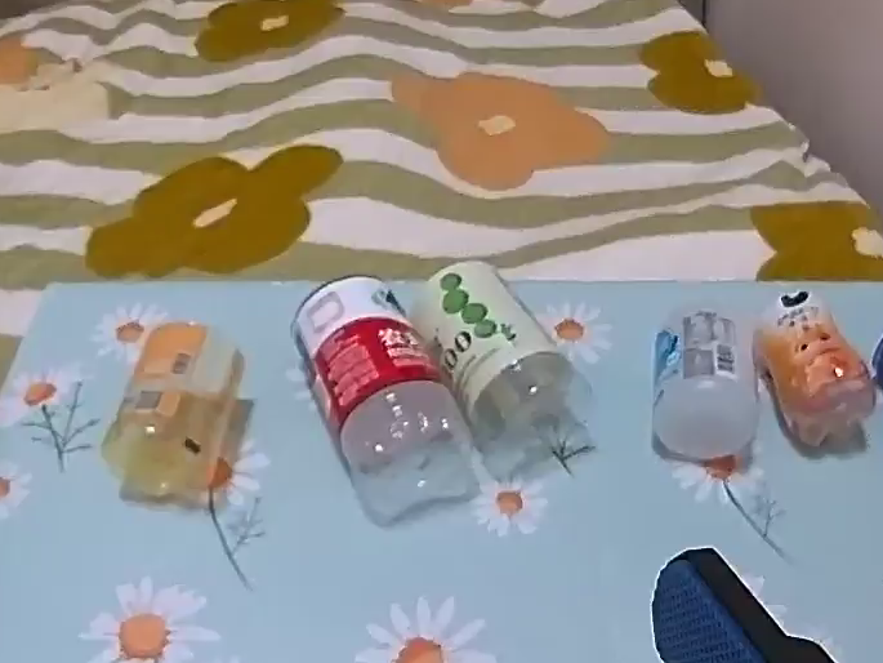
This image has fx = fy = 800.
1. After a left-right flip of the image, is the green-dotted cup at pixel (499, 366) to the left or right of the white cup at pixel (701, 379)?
Right.
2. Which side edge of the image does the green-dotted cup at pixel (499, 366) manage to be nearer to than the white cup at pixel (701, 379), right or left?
Left.
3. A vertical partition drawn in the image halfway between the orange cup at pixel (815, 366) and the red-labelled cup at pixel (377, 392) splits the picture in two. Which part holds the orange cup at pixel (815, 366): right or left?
Right.
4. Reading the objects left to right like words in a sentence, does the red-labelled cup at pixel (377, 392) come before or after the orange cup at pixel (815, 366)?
Before.
